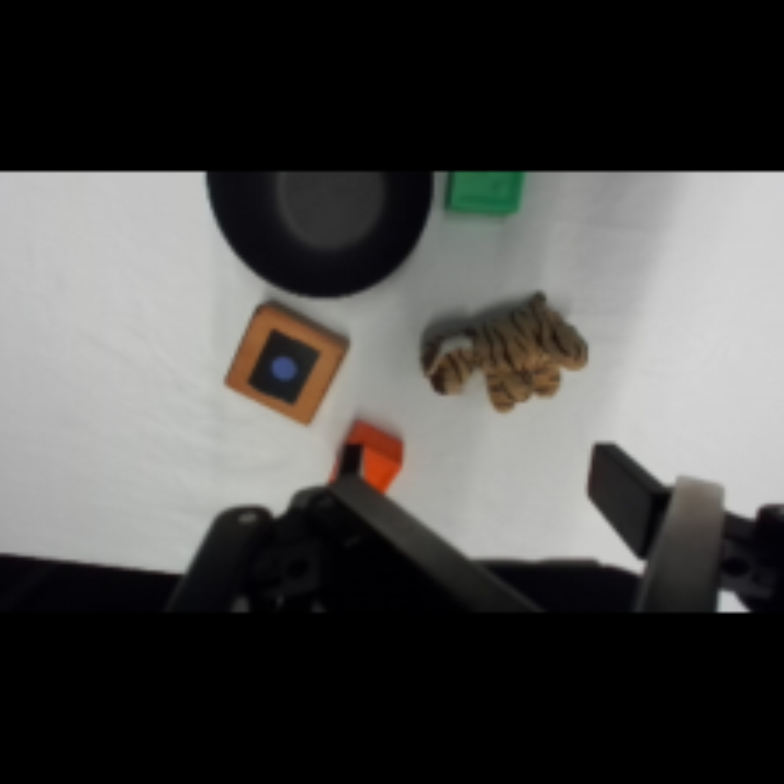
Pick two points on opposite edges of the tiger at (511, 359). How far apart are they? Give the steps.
Real size ≈ 12.5 cm
Edge pixels: (436, 391), (575, 333)
Apparent size = √((575 - 436)² + (391 - 333)²) = 151 px
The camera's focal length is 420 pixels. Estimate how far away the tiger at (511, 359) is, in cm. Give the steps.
Distance = focal length · real size / apparent size = 420 · 12.5 / 151 = 34.8 cm
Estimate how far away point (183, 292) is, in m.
0.414
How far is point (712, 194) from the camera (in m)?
0.373
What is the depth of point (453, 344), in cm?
37.3
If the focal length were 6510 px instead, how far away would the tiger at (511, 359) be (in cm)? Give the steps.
Distance = focal length · real size / apparent size = 6510 · 12.5 / 151 = 538.9 cm
